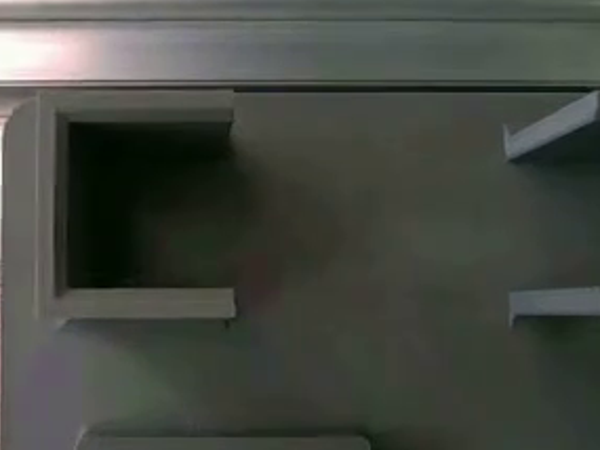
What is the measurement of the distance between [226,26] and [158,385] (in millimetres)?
81

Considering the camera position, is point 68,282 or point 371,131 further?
point 371,131

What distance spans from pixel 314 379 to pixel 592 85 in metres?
0.091

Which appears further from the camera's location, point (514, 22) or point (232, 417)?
point (514, 22)

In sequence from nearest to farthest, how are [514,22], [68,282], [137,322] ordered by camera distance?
[68,282] < [137,322] < [514,22]

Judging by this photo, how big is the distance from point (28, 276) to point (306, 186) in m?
0.062

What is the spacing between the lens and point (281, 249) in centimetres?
17.9

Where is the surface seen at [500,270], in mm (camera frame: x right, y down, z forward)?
(42, 10, 185)

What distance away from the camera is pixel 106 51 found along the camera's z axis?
0.184 metres

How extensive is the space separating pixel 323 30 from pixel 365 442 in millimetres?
90

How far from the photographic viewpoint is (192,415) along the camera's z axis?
0.565ft

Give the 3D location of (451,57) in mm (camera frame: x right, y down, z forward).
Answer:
(33, -37, 194)

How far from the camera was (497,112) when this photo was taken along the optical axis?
18.8 centimetres

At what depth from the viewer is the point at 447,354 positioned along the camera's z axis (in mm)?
181

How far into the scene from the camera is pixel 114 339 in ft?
0.562

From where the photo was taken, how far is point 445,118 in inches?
7.35

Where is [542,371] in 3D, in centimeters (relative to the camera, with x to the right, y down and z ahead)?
(5.1, 3.1, 18.4)

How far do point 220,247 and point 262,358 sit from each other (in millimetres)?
25

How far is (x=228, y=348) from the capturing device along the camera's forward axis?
175mm

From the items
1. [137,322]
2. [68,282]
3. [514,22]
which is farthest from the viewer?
[514,22]

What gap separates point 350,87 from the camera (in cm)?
19.0
